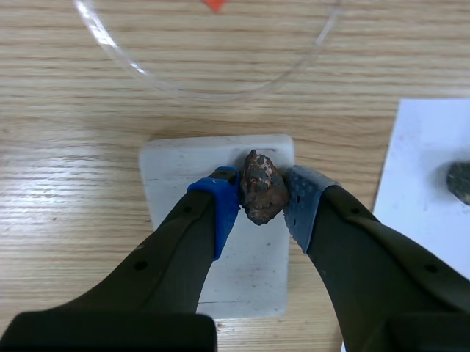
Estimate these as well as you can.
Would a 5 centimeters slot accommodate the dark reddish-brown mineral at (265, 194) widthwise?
yep

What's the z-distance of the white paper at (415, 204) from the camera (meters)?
~0.136 meters

